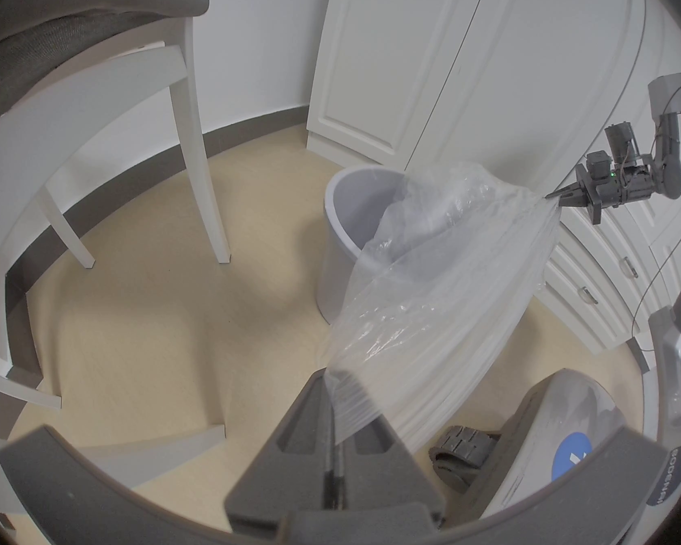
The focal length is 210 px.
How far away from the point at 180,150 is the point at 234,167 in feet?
0.63

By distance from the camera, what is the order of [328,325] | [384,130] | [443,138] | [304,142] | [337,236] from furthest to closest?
[304,142] → [384,130] → [443,138] → [328,325] → [337,236]

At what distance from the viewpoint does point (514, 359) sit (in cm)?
46.0

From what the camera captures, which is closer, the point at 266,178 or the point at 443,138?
the point at 443,138

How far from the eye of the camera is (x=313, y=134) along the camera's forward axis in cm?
70.9

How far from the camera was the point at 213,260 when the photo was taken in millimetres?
417

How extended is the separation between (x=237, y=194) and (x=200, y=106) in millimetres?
332

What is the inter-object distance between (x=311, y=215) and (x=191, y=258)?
325mm

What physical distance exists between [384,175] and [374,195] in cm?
3.8

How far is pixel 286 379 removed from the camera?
0.33m

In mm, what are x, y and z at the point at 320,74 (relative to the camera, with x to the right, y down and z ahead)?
(-59, -642, 515)

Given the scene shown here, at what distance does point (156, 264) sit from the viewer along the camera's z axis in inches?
14.69

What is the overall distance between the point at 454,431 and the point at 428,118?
2.343 feet

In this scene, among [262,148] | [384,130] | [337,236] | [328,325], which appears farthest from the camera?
[262,148]

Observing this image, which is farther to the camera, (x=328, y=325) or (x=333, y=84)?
(x=333, y=84)

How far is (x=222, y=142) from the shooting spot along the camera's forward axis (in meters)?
0.62

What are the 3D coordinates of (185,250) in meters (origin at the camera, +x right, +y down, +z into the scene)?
(-0.356, -0.048, 0.411)

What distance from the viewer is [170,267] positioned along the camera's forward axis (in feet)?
1.25

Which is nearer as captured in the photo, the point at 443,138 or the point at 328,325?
the point at 328,325

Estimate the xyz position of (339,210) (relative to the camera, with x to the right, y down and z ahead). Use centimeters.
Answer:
(-0.2, -8.8, 29.3)

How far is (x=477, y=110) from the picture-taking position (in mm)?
391

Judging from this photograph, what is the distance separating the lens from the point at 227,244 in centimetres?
39.6

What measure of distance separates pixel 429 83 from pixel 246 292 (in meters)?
0.68
